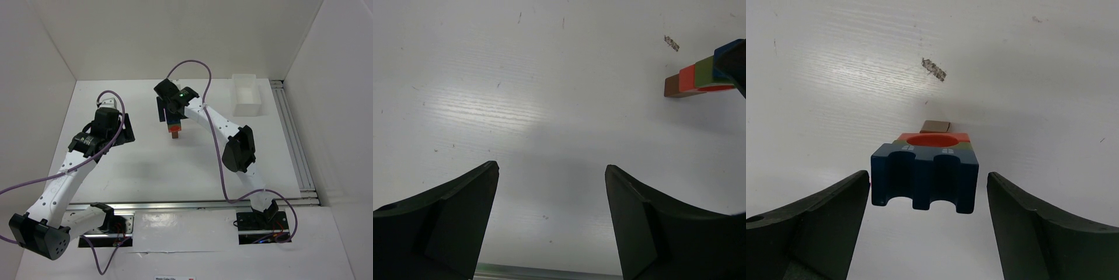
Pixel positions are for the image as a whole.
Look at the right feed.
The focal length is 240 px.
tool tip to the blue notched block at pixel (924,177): 1.3 cm
